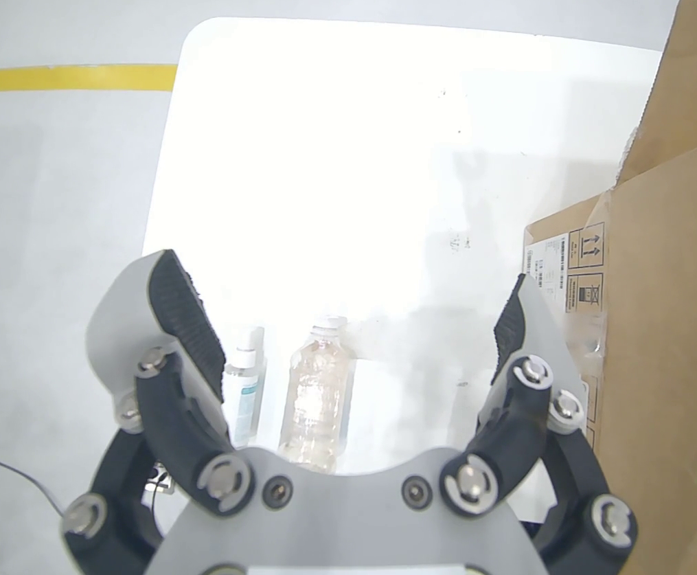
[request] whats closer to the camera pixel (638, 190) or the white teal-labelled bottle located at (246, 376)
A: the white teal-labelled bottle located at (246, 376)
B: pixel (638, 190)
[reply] B
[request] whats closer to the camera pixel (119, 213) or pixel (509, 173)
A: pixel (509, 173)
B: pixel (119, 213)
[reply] A
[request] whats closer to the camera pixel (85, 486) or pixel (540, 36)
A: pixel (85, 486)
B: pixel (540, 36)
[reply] B
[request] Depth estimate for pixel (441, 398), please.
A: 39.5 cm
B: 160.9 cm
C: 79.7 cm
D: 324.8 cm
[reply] A
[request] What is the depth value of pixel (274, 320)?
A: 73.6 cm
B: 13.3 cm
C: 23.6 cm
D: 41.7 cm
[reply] D
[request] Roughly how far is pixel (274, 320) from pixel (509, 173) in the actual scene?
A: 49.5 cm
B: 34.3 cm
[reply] B
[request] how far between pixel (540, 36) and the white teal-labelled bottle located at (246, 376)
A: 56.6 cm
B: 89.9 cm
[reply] A
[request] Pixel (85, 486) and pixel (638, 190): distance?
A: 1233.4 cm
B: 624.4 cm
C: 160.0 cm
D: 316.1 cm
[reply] C
